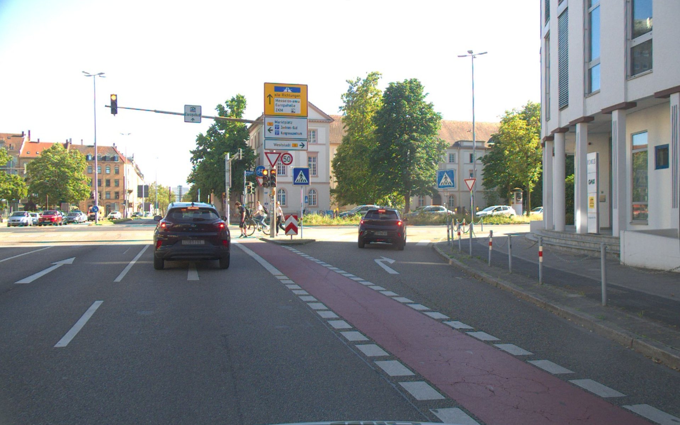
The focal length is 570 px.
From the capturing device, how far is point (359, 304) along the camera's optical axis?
30.3ft

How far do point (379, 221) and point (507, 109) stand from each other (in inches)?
1314

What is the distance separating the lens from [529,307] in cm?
931

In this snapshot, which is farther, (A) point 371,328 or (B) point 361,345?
(A) point 371,328

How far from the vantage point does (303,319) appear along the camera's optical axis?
7842 millimetres

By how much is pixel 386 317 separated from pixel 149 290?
4685 millimetres

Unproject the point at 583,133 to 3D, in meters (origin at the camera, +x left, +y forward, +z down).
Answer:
(-9.52, 22.91, -2.89)

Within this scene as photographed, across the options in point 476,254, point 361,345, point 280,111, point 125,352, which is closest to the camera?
point 125,352

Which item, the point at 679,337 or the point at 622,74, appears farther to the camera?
the point at 622,74

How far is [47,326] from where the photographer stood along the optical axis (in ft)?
23.5

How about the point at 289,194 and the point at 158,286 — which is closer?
the point at 158,286

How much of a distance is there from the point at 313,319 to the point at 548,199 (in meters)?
17.6

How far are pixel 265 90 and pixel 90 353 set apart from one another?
22.1 metres

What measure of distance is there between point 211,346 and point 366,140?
68.9m

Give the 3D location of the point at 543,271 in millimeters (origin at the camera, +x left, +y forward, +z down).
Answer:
(-4723, 13657, 1412)

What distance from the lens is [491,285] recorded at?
39.4 feet

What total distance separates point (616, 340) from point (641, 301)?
8.00 feet

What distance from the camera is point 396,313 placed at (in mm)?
8470

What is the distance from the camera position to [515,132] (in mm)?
51091

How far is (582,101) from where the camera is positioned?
1846 centimetres

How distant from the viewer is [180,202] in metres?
14.1

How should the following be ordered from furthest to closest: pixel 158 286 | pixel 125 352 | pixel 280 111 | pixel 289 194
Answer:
pixel 289 194
pixel 280 111
pixel 158 286
pixel 125 352

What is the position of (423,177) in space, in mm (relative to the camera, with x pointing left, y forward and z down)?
(-9123, 66741, -3546)
